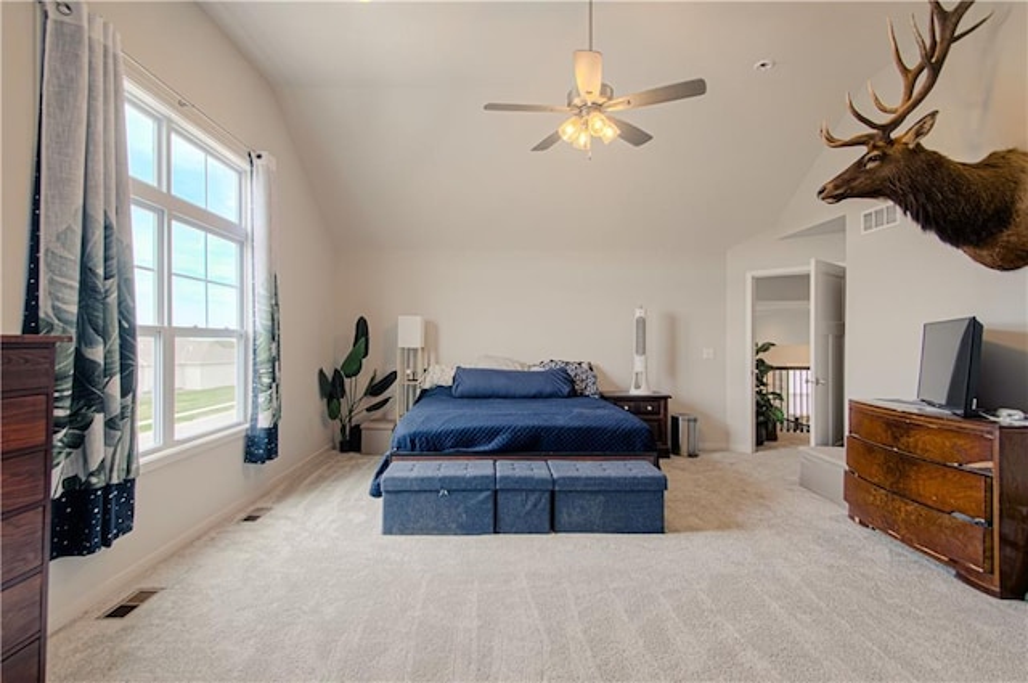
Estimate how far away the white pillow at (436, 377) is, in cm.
515.6
